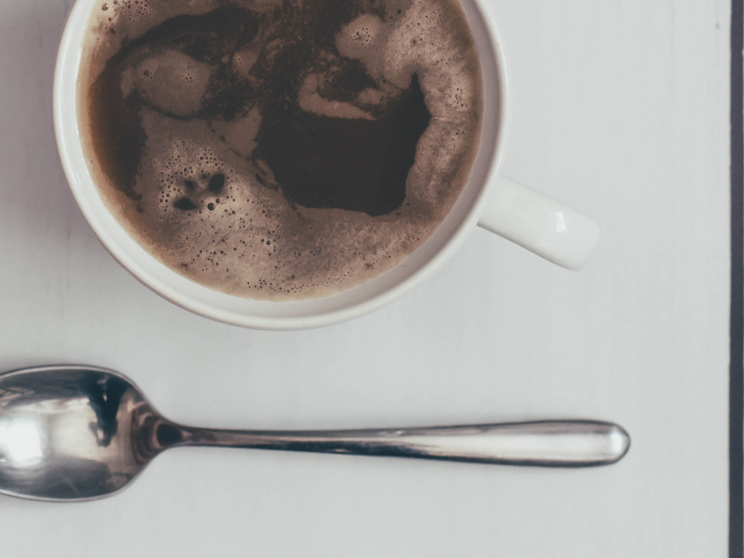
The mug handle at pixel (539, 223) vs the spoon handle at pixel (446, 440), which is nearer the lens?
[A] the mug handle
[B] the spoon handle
A
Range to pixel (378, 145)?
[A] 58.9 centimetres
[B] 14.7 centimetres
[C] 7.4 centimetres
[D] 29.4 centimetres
B
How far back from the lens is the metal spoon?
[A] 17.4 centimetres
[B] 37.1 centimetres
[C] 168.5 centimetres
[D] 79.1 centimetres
A
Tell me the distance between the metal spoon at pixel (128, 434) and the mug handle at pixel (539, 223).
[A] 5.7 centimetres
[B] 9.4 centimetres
B
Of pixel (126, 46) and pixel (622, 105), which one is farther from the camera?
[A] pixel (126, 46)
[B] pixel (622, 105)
B
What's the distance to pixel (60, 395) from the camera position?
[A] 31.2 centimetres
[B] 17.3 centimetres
B
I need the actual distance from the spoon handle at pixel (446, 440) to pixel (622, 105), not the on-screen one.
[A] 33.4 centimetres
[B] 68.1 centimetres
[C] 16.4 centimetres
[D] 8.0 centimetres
D
